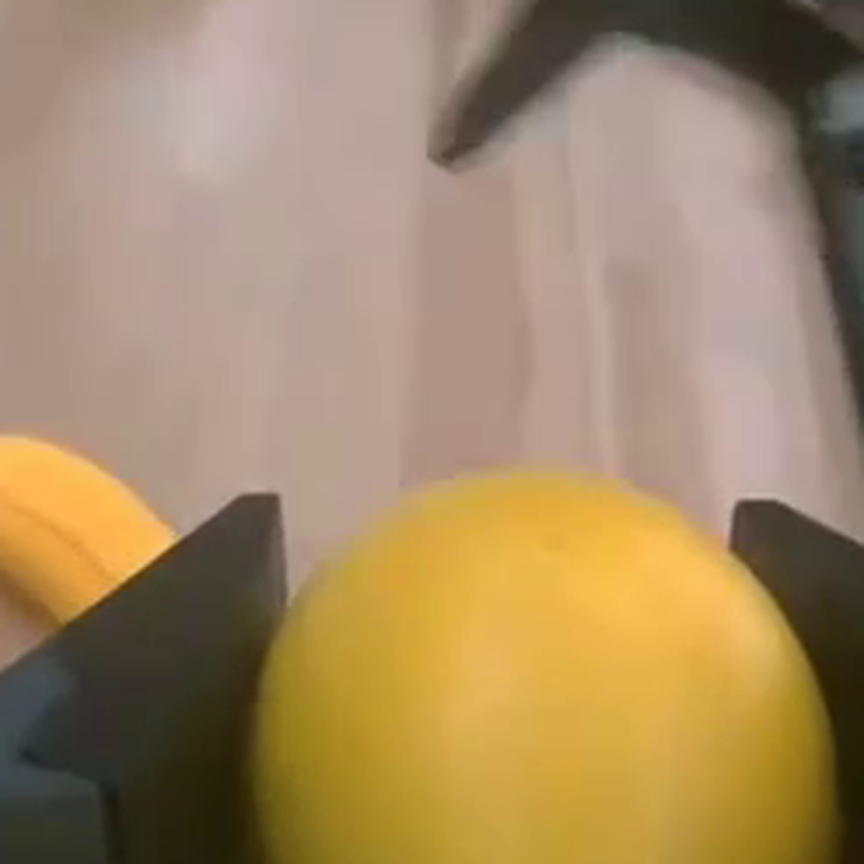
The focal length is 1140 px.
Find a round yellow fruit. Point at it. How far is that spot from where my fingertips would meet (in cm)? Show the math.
Where the fingertips would meet: pixel (505, 564), depth ≈ 10.9 cm
Round yellow fruit: pixel (543, 746), depth ≈ 7.4 cm
Ahead = object depth - fingertip depth = 7.4 - 10.9 = -3.5 cm
Right of the fingertips ≈ -0.1 cm
Down from the fingertips ≈ 0.6 cm
Total distance = sqrt(ahead^2 + right^2 + down^2) = sqrt((-3.5)^2 + (-0.1)^2 + 0.6^2) = 3.6 cm
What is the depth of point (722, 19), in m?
0.202
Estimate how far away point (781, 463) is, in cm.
49.5
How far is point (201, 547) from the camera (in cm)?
8.9
